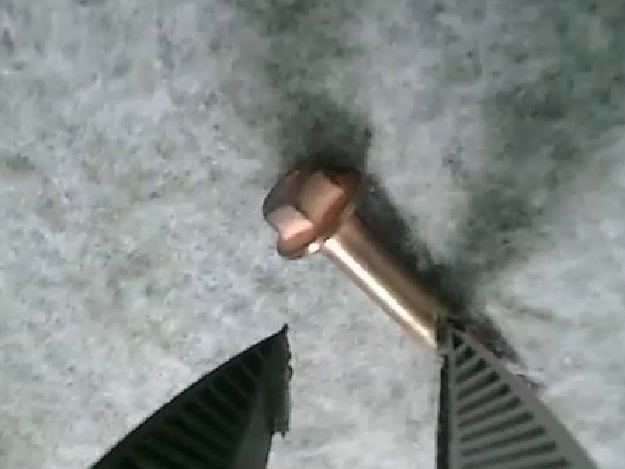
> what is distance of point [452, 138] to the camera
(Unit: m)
Around 0.102 metres.
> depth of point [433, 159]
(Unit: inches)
Roughly 4.1 inches from the viewpoint.
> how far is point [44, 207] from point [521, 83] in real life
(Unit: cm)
Just about 9.7 centimetres.
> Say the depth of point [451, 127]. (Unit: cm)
10.1 centimetres, roughly.
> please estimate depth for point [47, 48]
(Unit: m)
It's about 0.114 metres away.
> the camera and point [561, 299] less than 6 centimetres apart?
no
